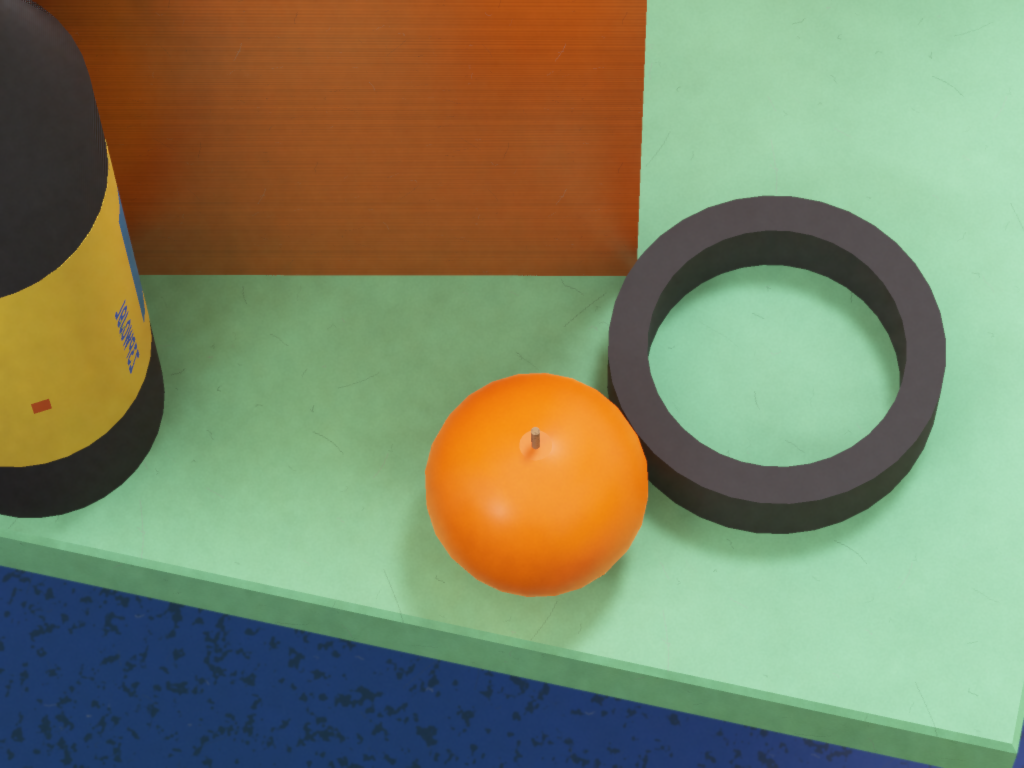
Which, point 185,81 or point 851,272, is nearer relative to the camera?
point 185,81

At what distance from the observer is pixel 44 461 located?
107.4 cm

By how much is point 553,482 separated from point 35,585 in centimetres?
105.8

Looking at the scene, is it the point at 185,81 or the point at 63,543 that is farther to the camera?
the point at 63,543

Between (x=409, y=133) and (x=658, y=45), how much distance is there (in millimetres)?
142

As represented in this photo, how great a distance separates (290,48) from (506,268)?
0.148 metres

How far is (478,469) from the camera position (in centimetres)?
105.6

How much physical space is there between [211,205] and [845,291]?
0.636 feet

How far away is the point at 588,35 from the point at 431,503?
151 mm

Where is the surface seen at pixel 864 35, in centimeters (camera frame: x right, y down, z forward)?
(11.0, -10.9, 117.3)

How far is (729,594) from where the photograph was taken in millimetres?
1099

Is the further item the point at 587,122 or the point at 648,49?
the point at 648,49

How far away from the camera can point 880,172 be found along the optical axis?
1.154 meters

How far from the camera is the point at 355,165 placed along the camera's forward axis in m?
1.075

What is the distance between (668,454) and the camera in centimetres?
109.1

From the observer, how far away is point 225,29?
1.003m

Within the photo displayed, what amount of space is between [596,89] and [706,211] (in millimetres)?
102

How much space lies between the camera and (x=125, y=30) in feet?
3.293

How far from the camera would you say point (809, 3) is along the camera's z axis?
3.864 feet

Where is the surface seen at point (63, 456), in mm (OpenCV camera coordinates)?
(-128, 21, 1076)

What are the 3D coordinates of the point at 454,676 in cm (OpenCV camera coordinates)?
(-3.1, 15.9, 204.6)
